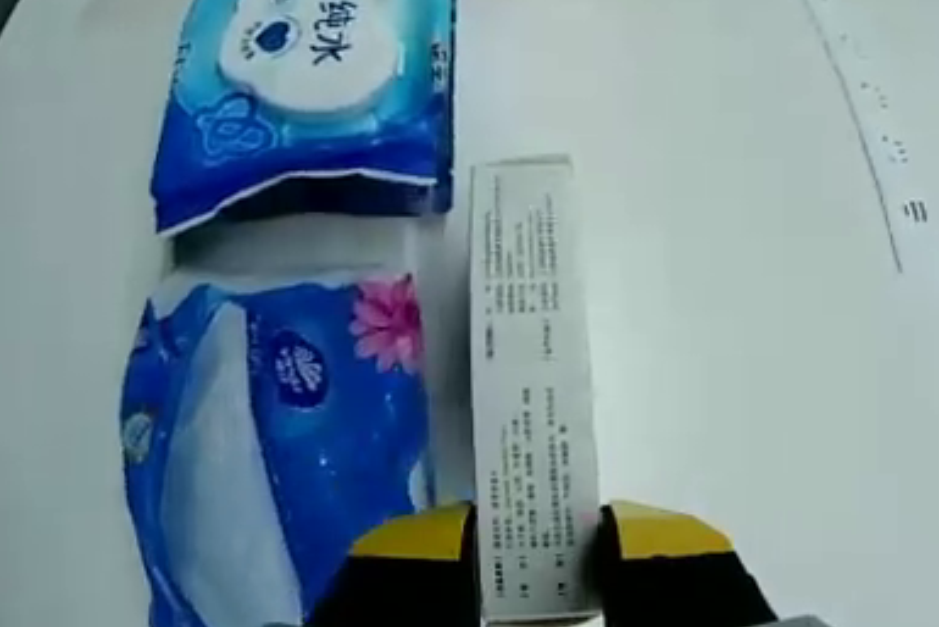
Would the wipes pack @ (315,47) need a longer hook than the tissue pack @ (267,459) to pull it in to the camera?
yes
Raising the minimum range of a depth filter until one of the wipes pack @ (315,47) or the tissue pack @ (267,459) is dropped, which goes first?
the tissue pack
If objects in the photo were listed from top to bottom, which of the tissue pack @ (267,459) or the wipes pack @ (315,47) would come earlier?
the wipes pack
